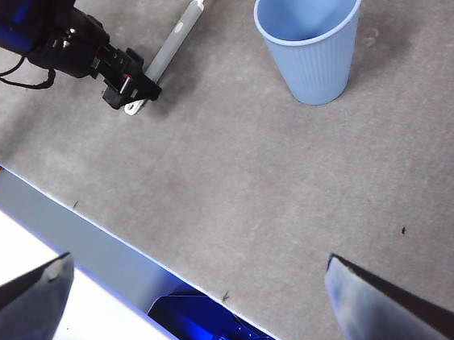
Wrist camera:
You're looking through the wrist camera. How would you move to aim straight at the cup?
right by 9.3 cm, then up by 6.6 cm
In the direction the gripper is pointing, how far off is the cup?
19.3 cm
